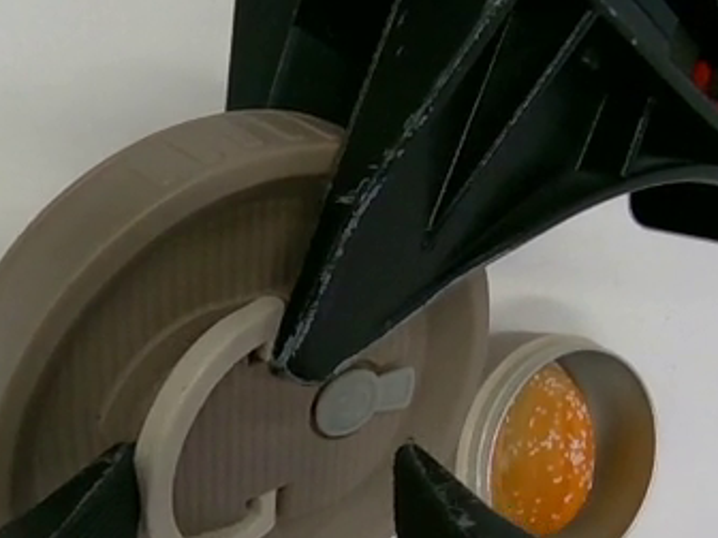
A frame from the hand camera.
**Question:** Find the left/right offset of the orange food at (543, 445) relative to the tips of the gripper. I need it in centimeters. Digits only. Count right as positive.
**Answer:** 12.5

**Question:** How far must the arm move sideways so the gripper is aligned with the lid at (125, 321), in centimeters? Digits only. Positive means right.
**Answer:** -2.2

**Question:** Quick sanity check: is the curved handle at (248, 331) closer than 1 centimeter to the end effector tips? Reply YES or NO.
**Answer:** NO

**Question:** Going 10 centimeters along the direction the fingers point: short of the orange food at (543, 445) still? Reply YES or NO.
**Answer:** YES

